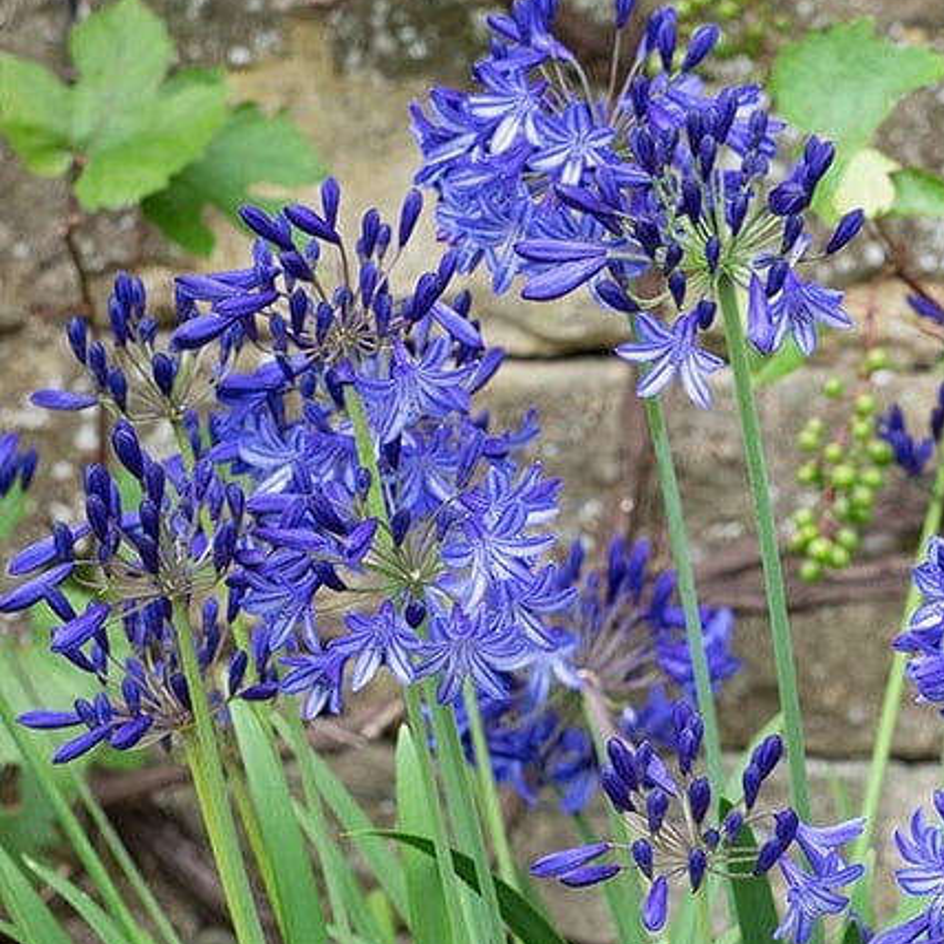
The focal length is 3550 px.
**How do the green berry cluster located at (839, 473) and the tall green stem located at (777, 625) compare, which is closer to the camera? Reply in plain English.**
The tall green stem, by the look of it.

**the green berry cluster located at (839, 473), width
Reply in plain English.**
roughly 0.05 m

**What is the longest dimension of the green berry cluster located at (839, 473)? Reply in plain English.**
0.13 m, roughly.

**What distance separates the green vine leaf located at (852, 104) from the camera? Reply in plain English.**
Around 1.79 m.

